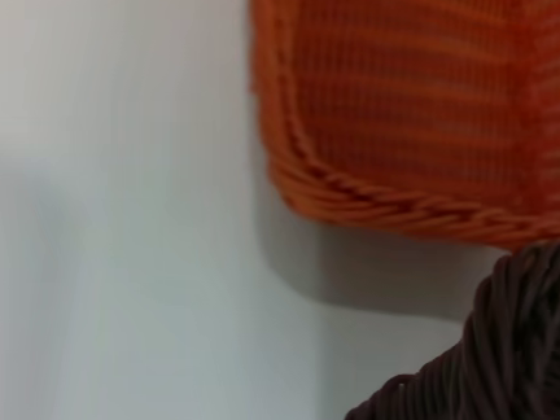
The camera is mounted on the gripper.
From the camera's viewpoint, the closer of the orange basket at column 468, row 81 and point column 173, row 97 is point column 173, row 97.
distance from point column 460, row 105 to the orange basket at column 468, row 81 is roughly 15 millimetres
A straight line from point column 323, row 36 to point column 490, row 186 would be 108 millimetres long.
Along the camera's viewing axis, point column 283, row 208 is 350 millimetres out.
